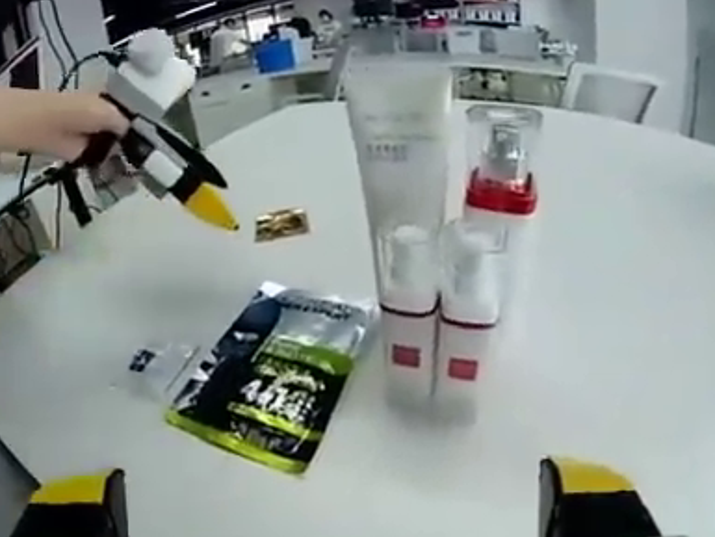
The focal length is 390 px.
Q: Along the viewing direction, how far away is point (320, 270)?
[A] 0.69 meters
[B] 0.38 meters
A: [B] 0.38 meters
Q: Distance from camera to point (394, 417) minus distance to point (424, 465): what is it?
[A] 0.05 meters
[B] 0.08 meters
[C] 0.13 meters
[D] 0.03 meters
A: [D] 0.03 meters
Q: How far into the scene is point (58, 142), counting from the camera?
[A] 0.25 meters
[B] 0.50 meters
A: [A] 0.25 meters
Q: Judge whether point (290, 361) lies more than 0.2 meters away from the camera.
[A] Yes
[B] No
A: [A] Yes
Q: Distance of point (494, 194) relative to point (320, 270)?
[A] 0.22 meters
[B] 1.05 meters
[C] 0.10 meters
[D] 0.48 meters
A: [A] 0.22 meters
